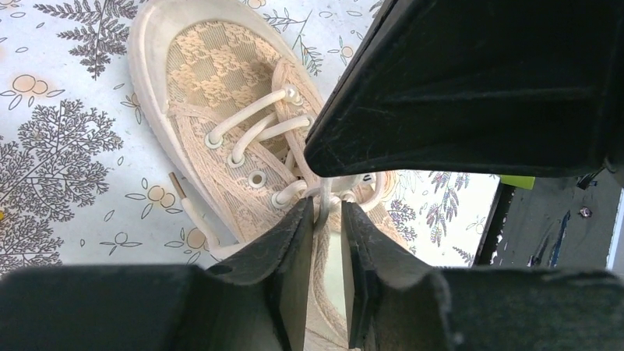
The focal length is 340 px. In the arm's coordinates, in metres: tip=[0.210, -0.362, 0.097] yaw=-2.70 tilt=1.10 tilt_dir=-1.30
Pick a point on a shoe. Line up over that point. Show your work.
Shoe: at (230, 99)
Spot straight below the gripper: (326, 209)
Offset right in the image: about -0.045 m
Offset up in the image: about 0.067 m
Image right, in the arm's axes = (cos(yaw), sin(yaw)) = (cos(-2.70), sin(-2.70)) = (-0.904, -0.427)
Image up, in the arm's axes = (-sin(yaw), cos(yaw)) = (0.427, -0.904)
Move = offset right * image right + offset up * image up = -0.045 * (-0.904, -0.427) + 0.067 * (0.427, -0.904) = (0.069, -0.041) m
Goal = tip + move = (0.210, -0.362) + (0.069, -0.041) = (0.279, -0.403) m
Length of the move = sqrt(0.069^2 + (-0.041)^2) = 0.080 m
Lined up before the move (within 0.02 m)? 0.080 >= 0.02, so no
